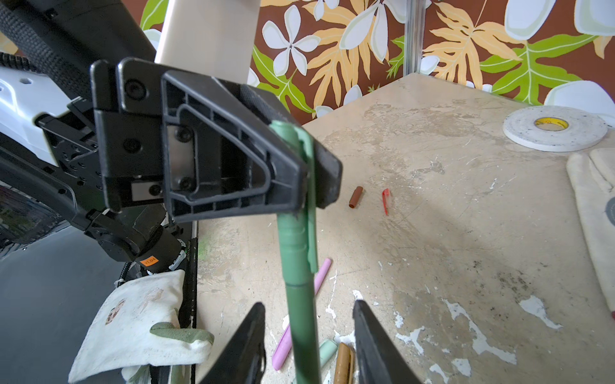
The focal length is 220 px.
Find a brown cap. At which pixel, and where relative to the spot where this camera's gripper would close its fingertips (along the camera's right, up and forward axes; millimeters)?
[356,197], offset (86, 41, 282)

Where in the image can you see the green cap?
[295, 233]

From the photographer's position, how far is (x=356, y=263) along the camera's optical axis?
0.31 metres

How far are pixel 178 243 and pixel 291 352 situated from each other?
0.876 feet

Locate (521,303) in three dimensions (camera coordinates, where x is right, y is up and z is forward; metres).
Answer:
(0.228, -0.111, 0.228)

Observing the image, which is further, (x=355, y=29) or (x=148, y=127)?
(x=355, y=29)

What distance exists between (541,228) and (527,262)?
0.05m

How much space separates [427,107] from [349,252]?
404 mm

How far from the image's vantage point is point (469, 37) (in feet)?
1.70

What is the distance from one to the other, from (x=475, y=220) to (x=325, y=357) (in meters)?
0.26

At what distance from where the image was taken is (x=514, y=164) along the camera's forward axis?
344 millimetres

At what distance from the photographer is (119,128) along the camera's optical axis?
0.10 meters

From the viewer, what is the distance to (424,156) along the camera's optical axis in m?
0.41

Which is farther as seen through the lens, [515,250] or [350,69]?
[350,69]

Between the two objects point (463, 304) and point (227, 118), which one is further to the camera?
point (463, 304)

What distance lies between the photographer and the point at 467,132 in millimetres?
421

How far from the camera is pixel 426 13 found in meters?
0.59

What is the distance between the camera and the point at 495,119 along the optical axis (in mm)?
426

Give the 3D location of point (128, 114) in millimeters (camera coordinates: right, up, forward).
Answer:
(-81, 33, 98)

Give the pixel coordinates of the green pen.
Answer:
[299, 319]

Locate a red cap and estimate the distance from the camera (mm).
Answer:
(385, 201), 361 mm
